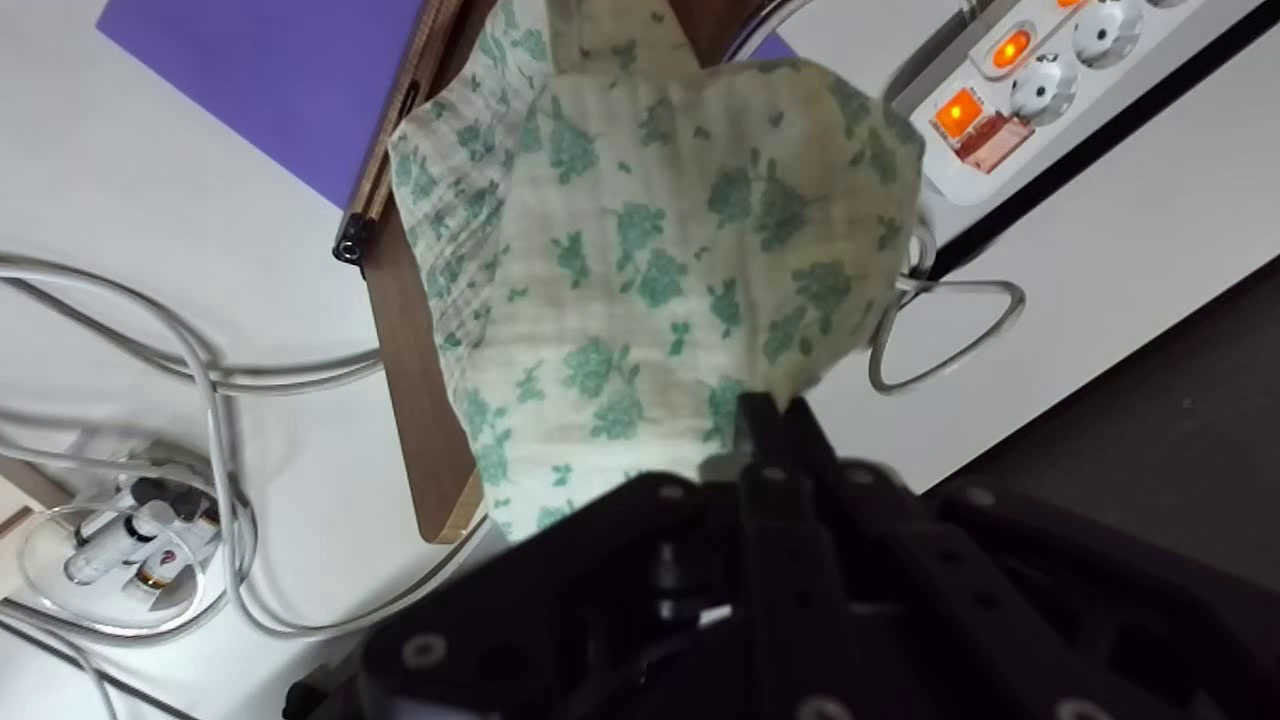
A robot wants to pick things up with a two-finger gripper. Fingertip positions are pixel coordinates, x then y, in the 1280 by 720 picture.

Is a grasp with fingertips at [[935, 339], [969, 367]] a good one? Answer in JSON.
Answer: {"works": true}

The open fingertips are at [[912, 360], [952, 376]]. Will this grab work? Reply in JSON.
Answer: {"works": true}

